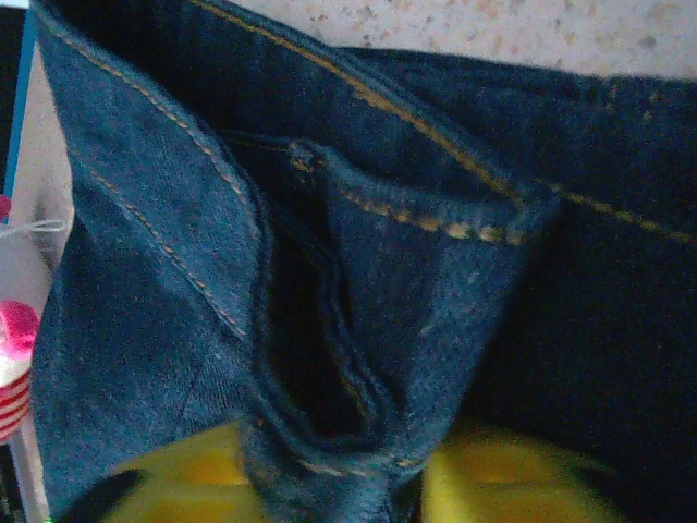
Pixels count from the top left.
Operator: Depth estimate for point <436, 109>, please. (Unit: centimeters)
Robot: It's about 9.9 cm away.
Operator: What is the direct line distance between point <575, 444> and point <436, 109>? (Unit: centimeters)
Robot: Around 7.5 cm, point to point.
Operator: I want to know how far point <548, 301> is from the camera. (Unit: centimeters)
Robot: It's 8.3 cm away.
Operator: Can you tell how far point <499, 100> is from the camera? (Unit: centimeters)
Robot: It's about 9.1 cm away.
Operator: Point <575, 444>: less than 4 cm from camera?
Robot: No.
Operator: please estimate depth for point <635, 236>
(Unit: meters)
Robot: Roughly 0.074 m.
